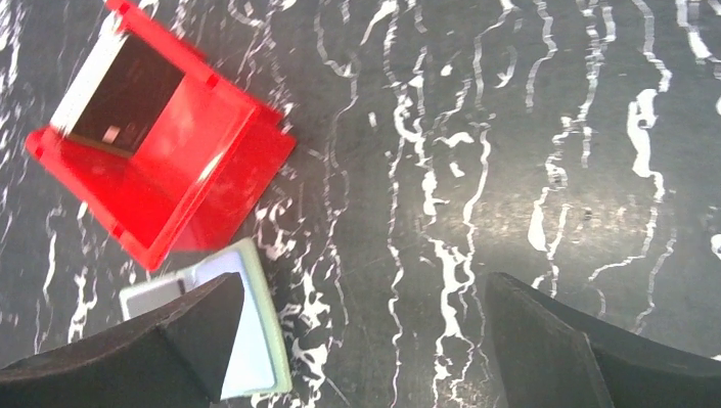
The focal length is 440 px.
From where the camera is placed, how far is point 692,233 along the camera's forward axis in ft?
0.813

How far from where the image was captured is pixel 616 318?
0.837ft

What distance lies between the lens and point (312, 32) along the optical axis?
33.7 cm

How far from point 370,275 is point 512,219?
0.101m

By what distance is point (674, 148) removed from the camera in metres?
0.255

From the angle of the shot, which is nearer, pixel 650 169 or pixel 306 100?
pixel 650 169

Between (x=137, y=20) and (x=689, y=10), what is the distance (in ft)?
1.102

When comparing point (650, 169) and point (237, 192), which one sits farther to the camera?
point (237, 192)

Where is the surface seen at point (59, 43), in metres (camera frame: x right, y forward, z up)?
(-0.277, 0.417, 0.147)

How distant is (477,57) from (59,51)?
376mm

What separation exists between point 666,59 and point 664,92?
2.0cm

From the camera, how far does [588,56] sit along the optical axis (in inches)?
10.83

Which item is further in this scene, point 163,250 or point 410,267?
point 410,267

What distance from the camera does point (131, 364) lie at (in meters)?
0.086

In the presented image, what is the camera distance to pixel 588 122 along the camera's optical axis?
0.271 metres

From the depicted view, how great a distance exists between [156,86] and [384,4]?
18.7cm

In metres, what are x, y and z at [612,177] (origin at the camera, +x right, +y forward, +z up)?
(0.152, 0.264, 0.016)

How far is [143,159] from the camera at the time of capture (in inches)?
14.71

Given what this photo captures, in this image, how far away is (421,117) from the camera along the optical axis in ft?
0.999

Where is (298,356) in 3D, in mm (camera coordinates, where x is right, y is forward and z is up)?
(-45, 316, -110)

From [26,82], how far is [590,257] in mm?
505
